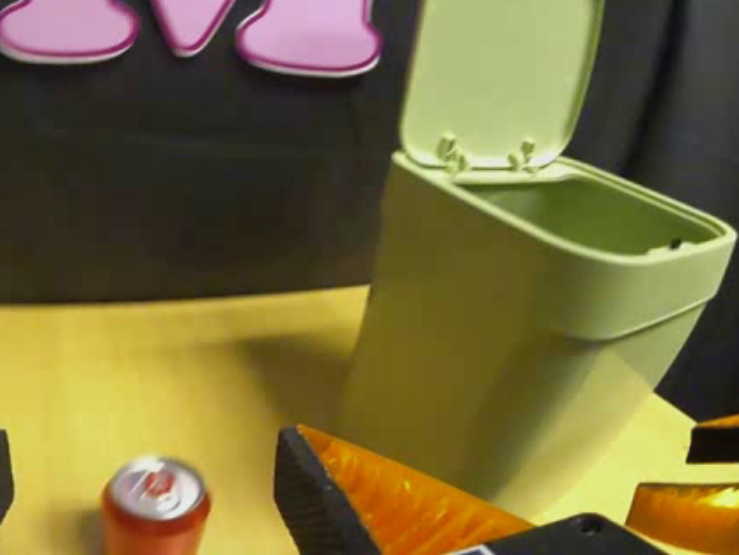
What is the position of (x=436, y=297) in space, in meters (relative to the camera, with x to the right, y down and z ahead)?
(0.042, 0.014, 0.345)

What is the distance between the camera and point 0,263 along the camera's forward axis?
1.521 ft

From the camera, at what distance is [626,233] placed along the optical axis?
43.4cm

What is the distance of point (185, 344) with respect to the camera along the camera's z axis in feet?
1.820

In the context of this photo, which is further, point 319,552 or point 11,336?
point 11,336

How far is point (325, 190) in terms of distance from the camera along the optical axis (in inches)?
23.64

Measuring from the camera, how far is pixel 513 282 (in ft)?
0.912

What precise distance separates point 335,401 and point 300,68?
0.353 m

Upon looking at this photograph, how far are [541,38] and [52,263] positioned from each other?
50.1 centimetres

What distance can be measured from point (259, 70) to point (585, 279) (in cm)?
37.3

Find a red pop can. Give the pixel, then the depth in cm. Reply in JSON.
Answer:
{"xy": [156, 525], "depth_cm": 25.8}

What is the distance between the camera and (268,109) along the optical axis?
0.506 metres

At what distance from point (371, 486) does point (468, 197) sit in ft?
0.672

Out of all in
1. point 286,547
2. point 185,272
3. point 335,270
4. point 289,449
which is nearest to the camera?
point 289,449

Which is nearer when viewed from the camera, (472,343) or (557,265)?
(557,265)

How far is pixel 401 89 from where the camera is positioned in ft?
1.851

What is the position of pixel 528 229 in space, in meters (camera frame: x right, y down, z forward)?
(0.077, -0.022, 0.262)

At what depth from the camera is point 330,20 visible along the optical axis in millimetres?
476

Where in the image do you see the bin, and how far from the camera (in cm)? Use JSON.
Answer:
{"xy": [527, 314], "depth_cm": 27.3}
